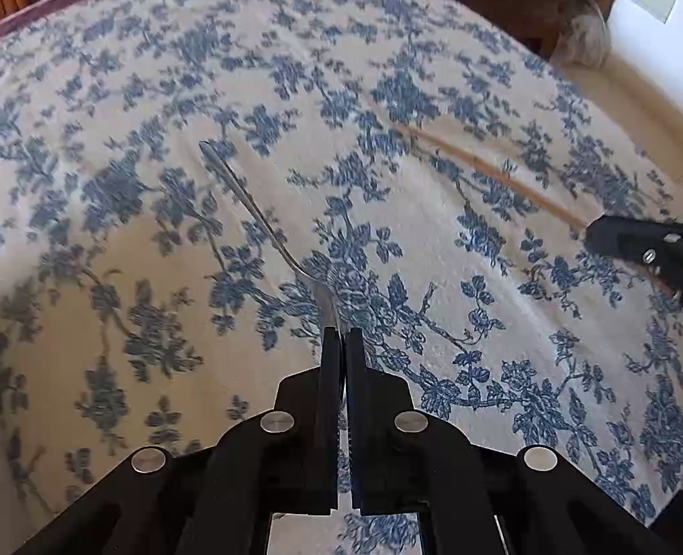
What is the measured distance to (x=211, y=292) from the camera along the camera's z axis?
0.214 m

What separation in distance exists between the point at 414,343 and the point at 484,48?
1.083ft

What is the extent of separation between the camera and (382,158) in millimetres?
269

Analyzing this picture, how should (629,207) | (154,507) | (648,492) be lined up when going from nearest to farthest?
1. (154,507)
2. (648,492)
3. (629,207)

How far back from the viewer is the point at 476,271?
0.228m

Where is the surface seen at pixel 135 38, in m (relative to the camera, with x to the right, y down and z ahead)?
(-0.226, -0.254, 0.353)

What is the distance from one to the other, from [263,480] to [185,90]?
32.2 centimetres

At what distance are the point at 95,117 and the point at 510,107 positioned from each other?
0.354 meters

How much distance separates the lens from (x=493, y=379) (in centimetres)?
19.7

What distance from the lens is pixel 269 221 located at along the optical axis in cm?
23.8

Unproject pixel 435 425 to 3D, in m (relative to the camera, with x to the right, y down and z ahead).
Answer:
(0.020, 0.032, 0.082)

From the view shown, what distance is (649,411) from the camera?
0.185 metres

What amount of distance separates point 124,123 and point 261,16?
205 millimetres

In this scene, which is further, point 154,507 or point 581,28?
point 581,28

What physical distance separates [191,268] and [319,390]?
151 millimetres

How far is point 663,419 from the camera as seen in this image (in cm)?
18.1

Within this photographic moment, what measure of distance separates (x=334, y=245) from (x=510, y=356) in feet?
0.378

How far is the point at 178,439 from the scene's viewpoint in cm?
17.5

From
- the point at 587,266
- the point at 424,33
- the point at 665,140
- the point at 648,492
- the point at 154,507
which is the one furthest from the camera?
the point at 665,140

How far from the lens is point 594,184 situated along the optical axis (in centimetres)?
27.1

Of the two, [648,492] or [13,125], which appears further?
[13,125]

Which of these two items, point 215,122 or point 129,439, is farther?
point 215,122

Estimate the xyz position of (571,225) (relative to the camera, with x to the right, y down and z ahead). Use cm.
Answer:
(15.7, -3.2, 24.8)
